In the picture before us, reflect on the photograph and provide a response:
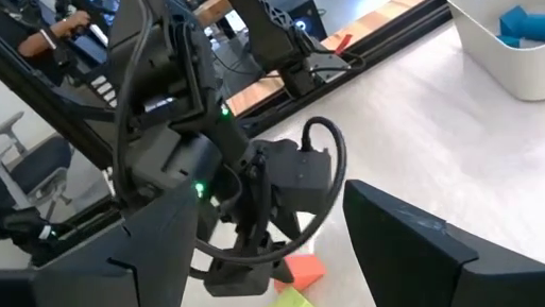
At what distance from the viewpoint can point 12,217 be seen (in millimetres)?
608

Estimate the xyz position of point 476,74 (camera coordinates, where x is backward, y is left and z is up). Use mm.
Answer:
(-497, -282, 110)

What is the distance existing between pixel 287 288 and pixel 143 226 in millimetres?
328

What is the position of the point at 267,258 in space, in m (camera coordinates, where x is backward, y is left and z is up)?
(-0.265, 0.005, -0.079)

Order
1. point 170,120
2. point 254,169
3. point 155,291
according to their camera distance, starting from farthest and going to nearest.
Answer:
1. point 254,169
2. point 170,120
3. point 155,291

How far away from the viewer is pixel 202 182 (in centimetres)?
22.7

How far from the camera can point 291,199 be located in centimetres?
30.4

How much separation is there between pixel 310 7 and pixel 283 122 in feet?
5.340

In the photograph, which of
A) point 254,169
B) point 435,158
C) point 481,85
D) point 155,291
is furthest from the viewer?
point 481,85

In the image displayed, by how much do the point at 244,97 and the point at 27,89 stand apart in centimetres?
40.2

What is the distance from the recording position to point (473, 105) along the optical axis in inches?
18.23

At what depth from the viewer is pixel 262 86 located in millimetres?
736

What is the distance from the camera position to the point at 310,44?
1.880ft

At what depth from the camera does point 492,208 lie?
0.366 metres

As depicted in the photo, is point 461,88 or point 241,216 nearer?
point 241,216

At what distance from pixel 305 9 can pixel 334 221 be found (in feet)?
6.090

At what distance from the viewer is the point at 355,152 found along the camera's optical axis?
19.81 inches

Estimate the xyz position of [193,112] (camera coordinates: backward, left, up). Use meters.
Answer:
(-0.233, 0.054, 0.028)

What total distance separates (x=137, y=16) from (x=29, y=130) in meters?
2.946

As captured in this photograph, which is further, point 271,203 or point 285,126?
point 285,126

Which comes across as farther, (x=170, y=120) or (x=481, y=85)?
(x=481, y=85)

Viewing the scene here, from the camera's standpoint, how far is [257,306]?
407 millimetres

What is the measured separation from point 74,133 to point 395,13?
64.2 centimetres
